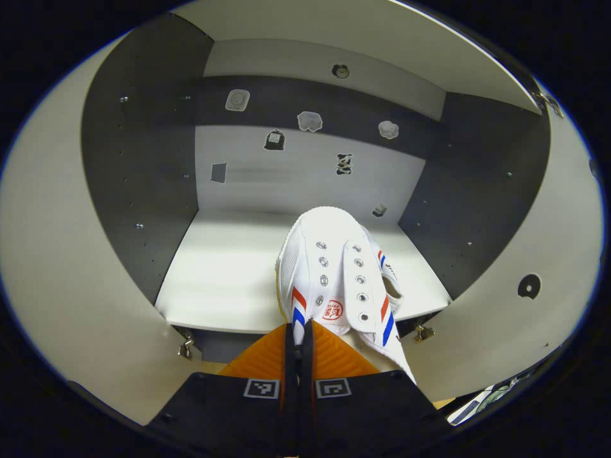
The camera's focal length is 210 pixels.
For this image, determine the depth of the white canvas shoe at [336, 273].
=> About 0.165 m.
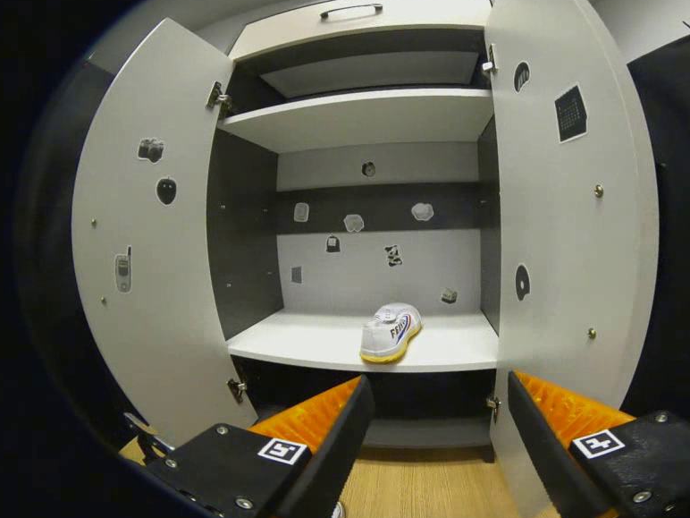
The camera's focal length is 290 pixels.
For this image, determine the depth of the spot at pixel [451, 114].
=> About 0.413 m.
